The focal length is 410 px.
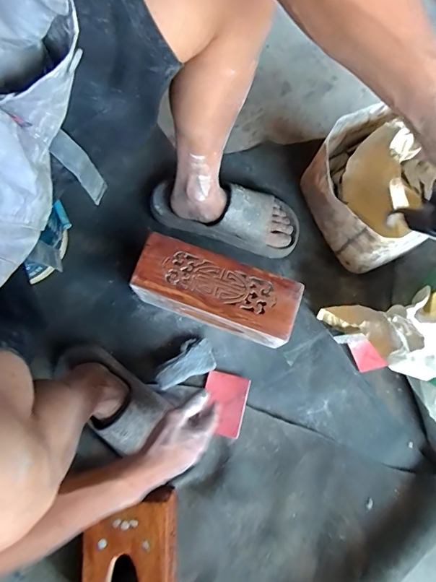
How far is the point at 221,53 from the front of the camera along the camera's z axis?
0.443 metres

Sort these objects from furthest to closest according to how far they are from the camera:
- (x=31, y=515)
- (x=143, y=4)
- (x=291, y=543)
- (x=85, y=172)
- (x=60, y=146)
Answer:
(x=291, y=543) > (x=85, y=172) > (x=60, y=146) > (x=143, y=4) > (x=31, y=515)

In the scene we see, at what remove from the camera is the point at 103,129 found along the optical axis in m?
0.478

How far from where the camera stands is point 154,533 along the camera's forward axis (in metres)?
0.573

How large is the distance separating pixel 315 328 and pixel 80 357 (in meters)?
0.414

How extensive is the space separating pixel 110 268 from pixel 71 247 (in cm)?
8.0

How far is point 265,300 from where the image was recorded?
63.4cm

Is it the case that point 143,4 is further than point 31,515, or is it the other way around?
point 143,4

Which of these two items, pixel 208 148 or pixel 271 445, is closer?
pixel 208 148

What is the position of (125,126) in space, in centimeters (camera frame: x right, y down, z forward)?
(-10.9, -19.5, 48.5)

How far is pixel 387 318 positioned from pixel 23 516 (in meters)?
0.514

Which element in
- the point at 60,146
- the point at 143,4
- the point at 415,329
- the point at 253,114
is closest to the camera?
the point at 143,4

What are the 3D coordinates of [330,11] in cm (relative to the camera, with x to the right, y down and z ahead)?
(7.9, -19.7, 29.0)

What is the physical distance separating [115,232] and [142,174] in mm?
128

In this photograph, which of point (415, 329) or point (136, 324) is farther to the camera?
point (136, 324)

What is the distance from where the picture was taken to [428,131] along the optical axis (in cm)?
32.8

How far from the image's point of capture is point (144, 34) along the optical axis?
1.291ft

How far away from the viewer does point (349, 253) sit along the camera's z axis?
0.700 m

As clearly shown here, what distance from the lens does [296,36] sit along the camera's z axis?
0.913 m

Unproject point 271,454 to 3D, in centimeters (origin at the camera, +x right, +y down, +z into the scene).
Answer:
(9.1, 27.7, 69.8)

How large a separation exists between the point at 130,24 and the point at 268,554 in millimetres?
744

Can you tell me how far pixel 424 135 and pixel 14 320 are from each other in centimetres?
39.2

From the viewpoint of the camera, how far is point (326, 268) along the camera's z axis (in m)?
0.764
